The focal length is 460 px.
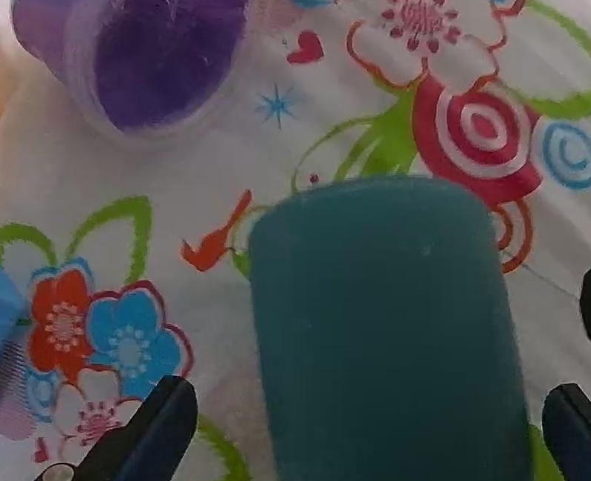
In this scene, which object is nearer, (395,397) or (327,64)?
(395,397)

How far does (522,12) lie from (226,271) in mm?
161

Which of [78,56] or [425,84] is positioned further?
[425,84]

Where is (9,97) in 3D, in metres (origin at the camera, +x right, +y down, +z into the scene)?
(-0.133, -0.065, 0.172)

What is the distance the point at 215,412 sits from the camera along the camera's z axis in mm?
138

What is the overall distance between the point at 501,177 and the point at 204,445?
0.135 meters

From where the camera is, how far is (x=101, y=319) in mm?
147

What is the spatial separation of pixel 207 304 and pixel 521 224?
0.109m

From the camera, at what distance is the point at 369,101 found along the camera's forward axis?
0.511 ft

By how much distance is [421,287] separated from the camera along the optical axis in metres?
0.091

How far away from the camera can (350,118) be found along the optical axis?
0.155m

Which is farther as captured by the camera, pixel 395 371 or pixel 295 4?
pixel 295 4

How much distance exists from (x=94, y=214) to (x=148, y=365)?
5.7cm

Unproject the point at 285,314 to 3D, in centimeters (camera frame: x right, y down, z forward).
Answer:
(-0.2, 1.6, 10.0)

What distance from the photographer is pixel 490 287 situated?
0.319ft

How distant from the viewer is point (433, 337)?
89 mm

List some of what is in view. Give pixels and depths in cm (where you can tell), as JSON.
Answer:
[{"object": "teal cup", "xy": [392, 405], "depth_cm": 8.6}, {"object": "purple cup", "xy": [138, 32]}]

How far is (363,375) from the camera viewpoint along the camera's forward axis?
0.089 metres
